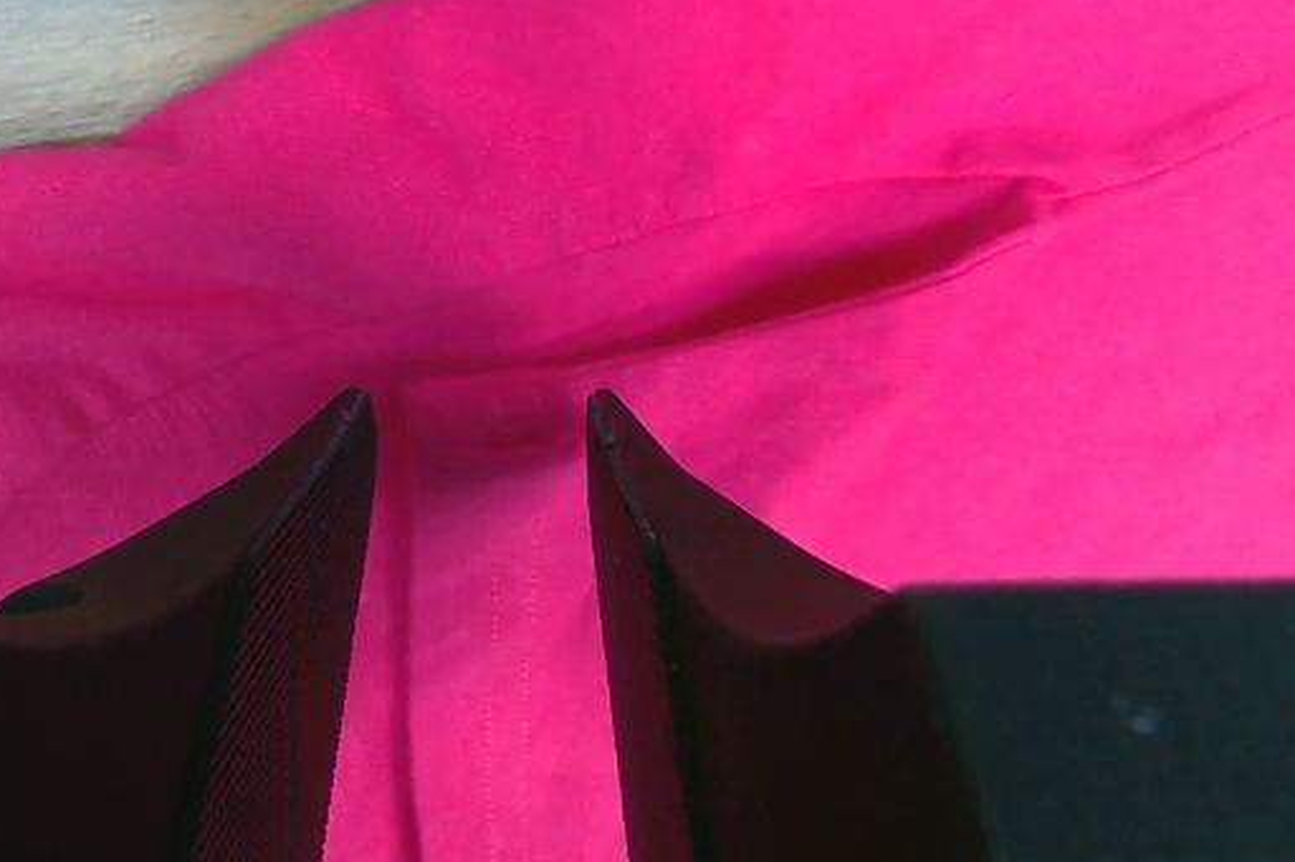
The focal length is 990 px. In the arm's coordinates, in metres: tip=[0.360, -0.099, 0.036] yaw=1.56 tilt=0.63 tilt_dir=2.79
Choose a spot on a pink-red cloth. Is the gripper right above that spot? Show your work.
Pink-red cloth: pixel (714, 49)
Where the gripper would land: (460, 383)
Gap right in the image: about 0.041 m
Gap up in the image: about 0.052 m
Image right, in the arm's axes = (cos(yaw), sin(yaw)) = (cos(1.56), sin(1.56)) = (0.011, 1.000)
Image up, in the arm's axes = (-sin(yaw), cos(yaw)) = (-1.000, 0.011)
Move = gap right * image right + gap up * image up = 0.041 * (0.011, 1.000) + 0.052 * (-1.000, 0.011) = (-0.052, 0.042) m
New position = tip + move = (0.360, -0.099) + (-0.052, 0.042) = (0.308, -0.057) m
Distance to move = sqrt((-0.052)^2 + 0.042^2) = 0.067 m
Lined up (within 0.02 m)? 0.067 >= 0.02, so no
